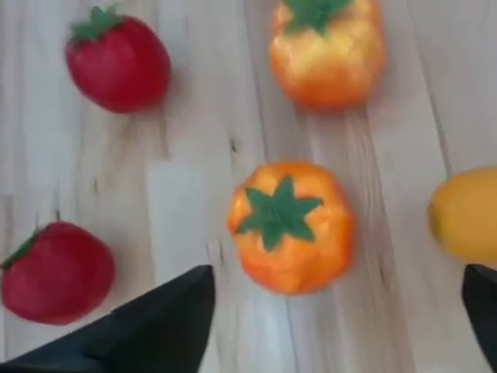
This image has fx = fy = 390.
A person facing toward the camera: which side of the red tomato at x=116, y=55 is the orange tomato at x=291, y=220 on for them, left or right?
A. left
B. right
Answer: A
To put a marker next to the red tomato at x=116, y=55 on the side nearest the orange tomato at x=291, y=220, should it go on the left or right of the red tomato at x=116, y=55 in the photo?
A. left
B. right
Answer: B
